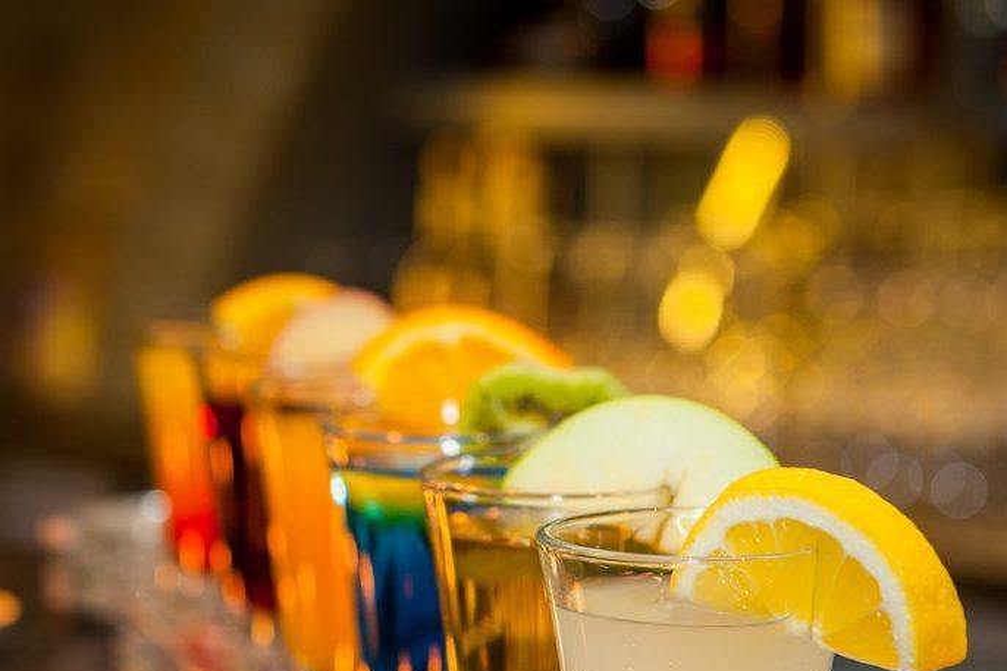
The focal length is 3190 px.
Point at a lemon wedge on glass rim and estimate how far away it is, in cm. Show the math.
Position in the image: (827, 568)
Edges: (703, 516), (965, 627)
Apparent size = sqrt((965 - 703)^2 + (627 - 516)^2) = 285 px
Physical size ≈ 4.4 cm
Depth = focal length * physical size / apparent size = 3190 * 4.4 / 285 = 49.2 cm
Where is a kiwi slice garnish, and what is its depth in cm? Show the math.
Position in the image: (533, 397)
Edges: (461, 410), (620, 382)
Apparent size = sqrt((620 - 461)^2 + (410 - 382)^2) = 161 px
Physical size ≈ 3.1 cm
Depth = focal length * physical size / apparent size = 3190 * 3.1 / 161 = 61.4 cm
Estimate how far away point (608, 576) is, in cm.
50.3
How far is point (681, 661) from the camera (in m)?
0.499
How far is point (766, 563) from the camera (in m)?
0.492
